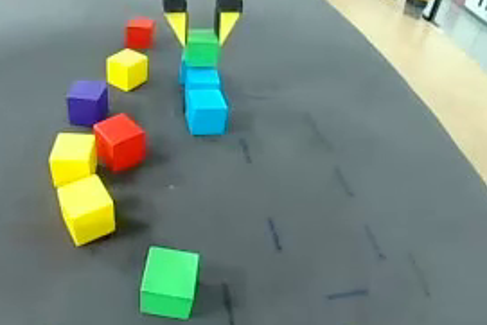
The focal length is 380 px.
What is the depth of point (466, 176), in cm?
36.8
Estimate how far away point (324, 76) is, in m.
0.454
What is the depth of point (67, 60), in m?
0.402
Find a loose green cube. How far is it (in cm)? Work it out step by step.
Position in the image: (169, 281)
Opposite edges: (163, 316), (174, 250)
Apparent size = sqrt((174 - 163)**2 + (316 - 250)**2) = 67 px
Physical size ~ 4.0 cm
Depth = focal length * physical size / apparent size = 380 * 4.0 / 67 = 22.7 cm
